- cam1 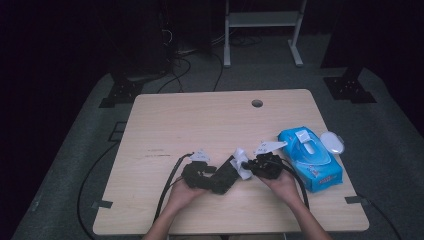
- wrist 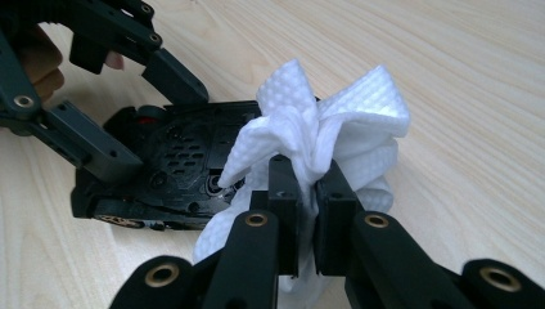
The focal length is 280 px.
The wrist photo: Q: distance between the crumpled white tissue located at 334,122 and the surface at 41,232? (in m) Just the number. 0.173
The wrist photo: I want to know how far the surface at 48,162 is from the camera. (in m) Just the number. 0.185
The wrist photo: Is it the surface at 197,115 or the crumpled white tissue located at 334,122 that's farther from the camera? surface at 197,115
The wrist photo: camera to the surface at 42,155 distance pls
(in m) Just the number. 0.189
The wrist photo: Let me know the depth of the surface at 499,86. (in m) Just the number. 0.188
